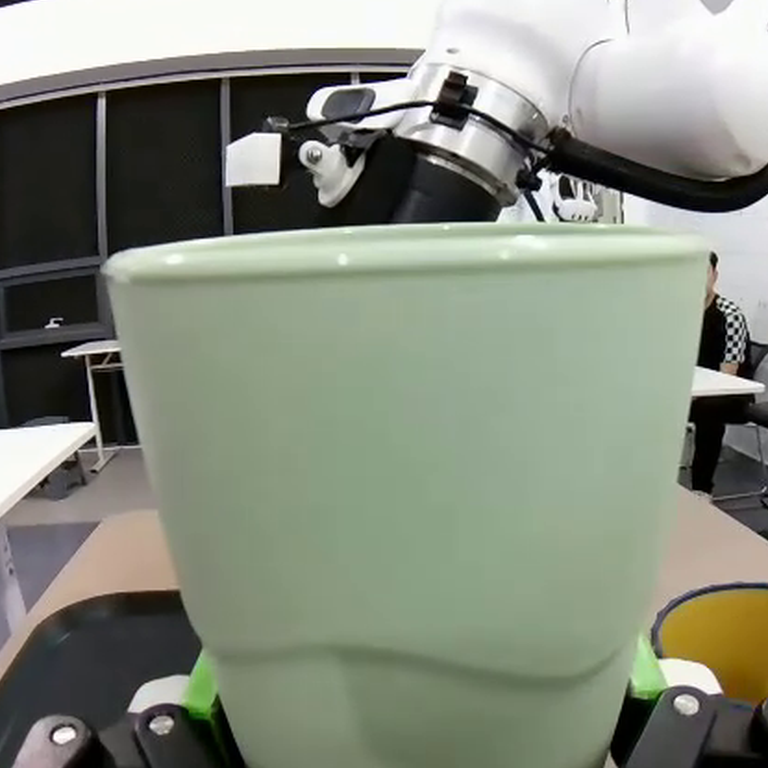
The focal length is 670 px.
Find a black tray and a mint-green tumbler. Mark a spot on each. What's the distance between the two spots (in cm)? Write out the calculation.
Black tray: at (89, 656), depth ≈ 37.3 cm
Mint-green tumbler: at (411, 430), depth ≈ 6.3 cm
Gap in the image plane ≈ 25.6 cm
Depth gap = 37.3 − 6.3 = 31.0 cm
Total distance = √(gap in the image plane² + depth gap²) = √(25.6² + 31.0²) = 40.2 cm
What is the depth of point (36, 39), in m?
3.594
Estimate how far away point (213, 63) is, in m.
3.988
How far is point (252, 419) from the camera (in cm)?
6.4
